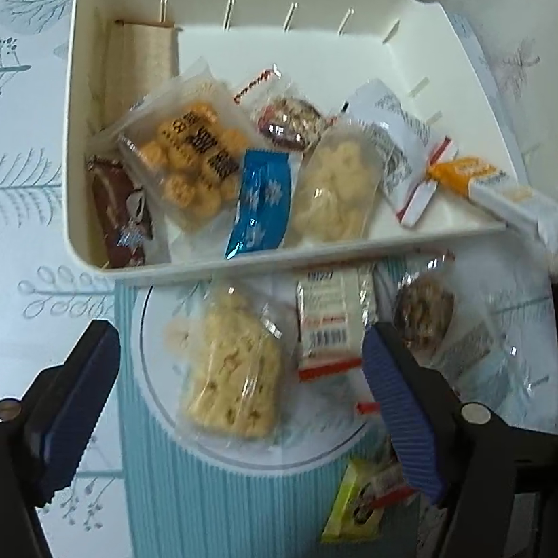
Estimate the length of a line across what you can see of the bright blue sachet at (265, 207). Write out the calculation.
Real span ~ 3.4 cm
Edges: (238, 202), (290, 212)
Span in the image = sqrt((290 - 238)**2 + (212 - 202)**2) = 53 px
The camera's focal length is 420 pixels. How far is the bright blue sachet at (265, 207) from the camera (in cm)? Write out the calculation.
Distance = focal length * real span / span in the image = 420 * 3.4 / 53 = 26.9 cm
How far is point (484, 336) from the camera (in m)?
0.291
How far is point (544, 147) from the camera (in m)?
0.368
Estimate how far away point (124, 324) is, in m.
0.274
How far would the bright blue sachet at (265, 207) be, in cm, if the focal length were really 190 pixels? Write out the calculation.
Distance = focal length * real span / span in the image = 190 * 3.4 / 53 = 12.2 cm
